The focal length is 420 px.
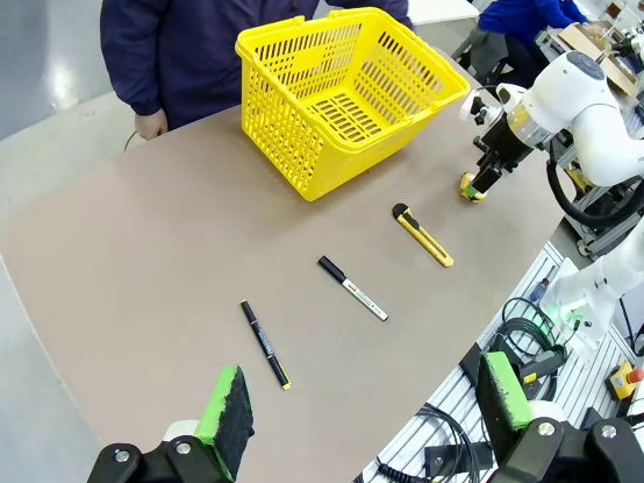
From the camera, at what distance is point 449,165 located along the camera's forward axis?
85.9cm

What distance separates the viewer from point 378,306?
0.640 m

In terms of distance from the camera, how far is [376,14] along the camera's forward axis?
0.716 metres

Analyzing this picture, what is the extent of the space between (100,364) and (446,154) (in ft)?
2.520

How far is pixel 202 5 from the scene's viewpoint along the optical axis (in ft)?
2.006

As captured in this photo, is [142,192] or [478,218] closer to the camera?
[142,192]

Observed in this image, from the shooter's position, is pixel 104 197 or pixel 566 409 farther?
pixel 566 409

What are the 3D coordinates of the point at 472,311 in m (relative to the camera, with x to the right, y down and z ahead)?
(0.264, 0.122, 0.698)

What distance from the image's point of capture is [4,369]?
108.4 centimetres

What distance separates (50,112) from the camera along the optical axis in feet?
5.222

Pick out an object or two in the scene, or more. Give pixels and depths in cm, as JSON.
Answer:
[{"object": "black pen", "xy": [265, 345], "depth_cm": 54.6}, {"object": "white marker", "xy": [351, 288], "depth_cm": 63.6}, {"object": "yellow basket", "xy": [315, 129], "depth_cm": 53.3}]

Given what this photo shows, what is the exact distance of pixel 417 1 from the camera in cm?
132.1

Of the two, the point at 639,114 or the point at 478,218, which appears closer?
the point at 478,218

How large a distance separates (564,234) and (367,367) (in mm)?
2188

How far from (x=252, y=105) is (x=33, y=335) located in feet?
3.795

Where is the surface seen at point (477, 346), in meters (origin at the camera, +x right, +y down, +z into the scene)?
(0.331, 0.223, 0.835)

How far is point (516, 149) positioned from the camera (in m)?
0.650

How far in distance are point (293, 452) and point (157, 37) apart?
0.730 meters
